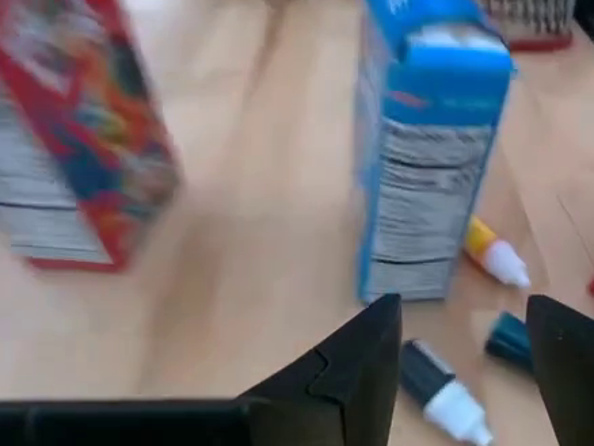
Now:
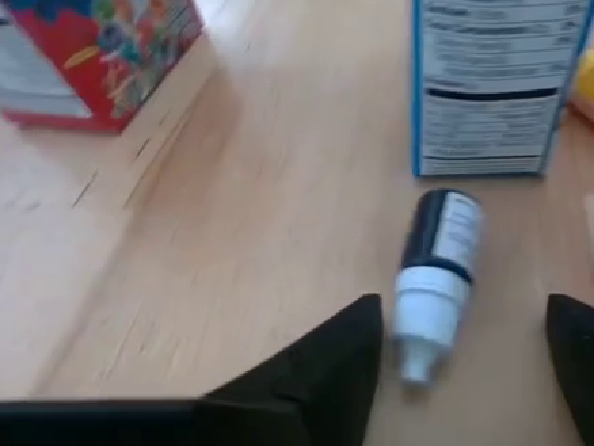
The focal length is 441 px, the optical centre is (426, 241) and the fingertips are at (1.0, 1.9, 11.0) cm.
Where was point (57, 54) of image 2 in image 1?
[97, 222]
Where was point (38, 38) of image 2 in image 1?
[84, 214]
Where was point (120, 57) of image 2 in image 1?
[128, 215]
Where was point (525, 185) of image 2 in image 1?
[433, 306]
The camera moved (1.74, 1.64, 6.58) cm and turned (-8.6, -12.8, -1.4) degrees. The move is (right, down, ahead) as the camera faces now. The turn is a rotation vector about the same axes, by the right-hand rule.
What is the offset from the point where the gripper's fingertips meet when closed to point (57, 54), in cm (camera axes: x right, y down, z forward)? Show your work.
Same point in image 1: (97, 222)
Lens distortion: small
Without the rotation = (97, 222) rotated by (8.6, 12.8, 1.4) degrees = (228, 155)
Parallax in x = 228 - 57 = 171 px
Pixels from centre = 228 - 426 = -198 px
Depth = (focal length * move right - pixels from centre * move ahead) / parallax = (441 * 1.74 - (-198) * 6.58) / 171 = (767.34 - (-1302.84)) / 171 = 2070.18 / 171 = 12.1 cm
Right of the camera: about -10.3 cm
Down from the camera: about -5.2 cm
Offset = (right, down, depth) - fingertips = (-10.3, -5.2, 12.1) - (1.0, 1.9, 11.0) = (-11.3, -7.1, 1.1) cm
Would closing now pinch that exact spot? no
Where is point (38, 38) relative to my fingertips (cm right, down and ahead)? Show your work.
Same point in image 1: (84, 214)
Lens distortion: small
Without the rotation = (84, 214) rotated by (8.6, 12.8, 1.4) degrees = (217, 148)
Parallax in x = 217 - 38 = 179 px
Pixels from centre = 217 - 426 = -209 px
Depth = (focal length * move right - pixels from centre * move ahead) / parallax = (441 * 1.74 - (-209) * 6.58) / 179 = (767.34 - (-1375.22)) / 179 = 2142.56 / 179 = 12.0 cm
Right of the camera: about -10.7 cm
Down from the camera: about -5.6 cm
Offset = (right, down, depth) - fingertips = (-10.7, -5.6, 12.0) - (1.0, 1.9, 11.0) = (-11.7, -7.5, 1.0) cm
Would closing now pinch that exact spot? no
